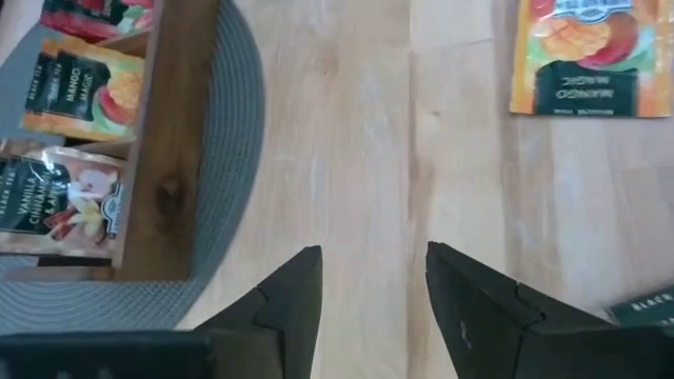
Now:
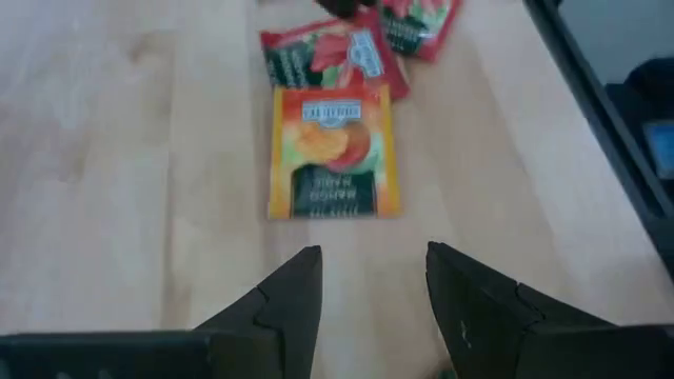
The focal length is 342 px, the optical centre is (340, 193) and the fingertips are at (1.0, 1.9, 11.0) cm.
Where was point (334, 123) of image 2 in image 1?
[595, 15]
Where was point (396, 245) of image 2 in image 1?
[655, 152]
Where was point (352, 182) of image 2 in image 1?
[609, 80]
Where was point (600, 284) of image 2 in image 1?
out of view
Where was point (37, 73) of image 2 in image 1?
out of view
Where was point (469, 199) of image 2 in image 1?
out of view
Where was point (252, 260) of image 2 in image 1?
[490, 151]
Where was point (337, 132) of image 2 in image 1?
[597, 25]
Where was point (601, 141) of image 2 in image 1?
out of view
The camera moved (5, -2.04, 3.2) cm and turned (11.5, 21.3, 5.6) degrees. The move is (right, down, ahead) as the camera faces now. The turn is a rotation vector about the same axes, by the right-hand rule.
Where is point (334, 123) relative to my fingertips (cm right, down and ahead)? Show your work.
In image 1: (595, 15)
Lens distortion: small
With the camera's turn undone = (595, 15) rotated by (-11.5, -21.3, -5.6) degrees = (413, 103)
Shift in x = 413 − 334 = 79 px
Pixels from centre = 413 − 340 = 73 px
Depth = (focal length × move right − pixels from centre × move ahead) ÷ shift = (342 × 5 − 73 × 3.2) ÷ 79 = (1710 − 233.6) ÷ 79 = 1476.4 ÷ 79 = 18.7 cm
Right of the camera = (x − centre x) × depth ÷ focal length = (334 − 340) × 18.7 ÷ 342 = -0.3 cm
Down from the camera = (y − centre y) × depth ÷ focal length = (123 − 193) × 18.7 ÷ 342 = -3.8 cm
From the fingertips = (right, down, depth) − fingertips = (-0.3, -3.8, 18.7) − (1.0, 1.9, 11.0) = (-1.3, -5.7, 7.7) cm
Between the fingers? no
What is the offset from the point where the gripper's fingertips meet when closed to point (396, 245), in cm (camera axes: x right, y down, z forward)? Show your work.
In image 1: (655, 152)
Lens distortion: small
With the camera's turn undone = (655, 152) rotated by (-11.5, -21.3, -5.6) degrees = (471, 204)
Shift in x = 471 − 396 = 75 px
Pixels from centre = 471 − 340 = 131 px
Depth = (focal length × move right − pixels from centre × move ahead) ÷ shift = (342 × 5 − 131 × 3.2) ÷ 75 = (1710 − 419.2) ÷ 75 = 1290.8 ÷ 75 = 17.2 cm
Right of the camera = (x − centre x) × depth ÷ focal length = (396 − 340) × 17.2 ÷ 342 = 2.8 cm
Down from the camera = (y − centre y) × depth ÷ focal length = (245 − 193) × 17.2 ÷ 342 = 2.6 cm
From the fingertips = (right, down, depth) − fingertips = (2.8, 2.6, 17.2) − (1.0, 1.9, 11.0) = (1.8, 0.7, 6.2) cm
Between the fingers? no
